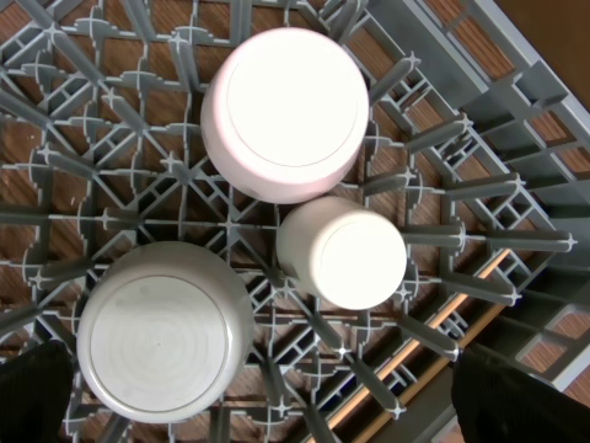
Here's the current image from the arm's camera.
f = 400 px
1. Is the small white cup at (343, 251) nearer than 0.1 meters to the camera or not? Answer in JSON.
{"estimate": false}
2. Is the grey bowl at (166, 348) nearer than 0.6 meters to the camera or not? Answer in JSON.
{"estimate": true}
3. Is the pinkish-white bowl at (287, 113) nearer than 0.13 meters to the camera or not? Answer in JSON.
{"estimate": false}
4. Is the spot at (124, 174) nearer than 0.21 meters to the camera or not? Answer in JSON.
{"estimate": false}
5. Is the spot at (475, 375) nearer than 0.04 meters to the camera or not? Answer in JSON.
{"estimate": false}
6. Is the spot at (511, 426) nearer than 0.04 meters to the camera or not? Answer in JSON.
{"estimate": false}
